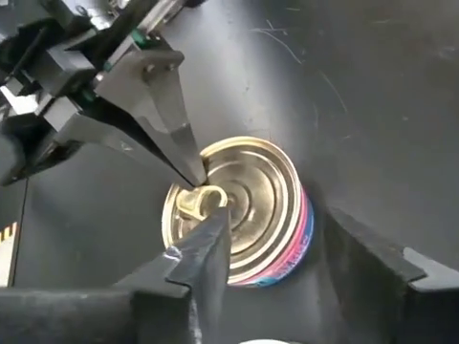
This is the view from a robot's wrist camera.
**Question:** which way to nudge the arm for the salmon can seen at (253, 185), left or right
**Answer:** left

**Question:** How far should I advance the hand so its fingertips are level with the salmon can in cm?
**Answer:** 6.3

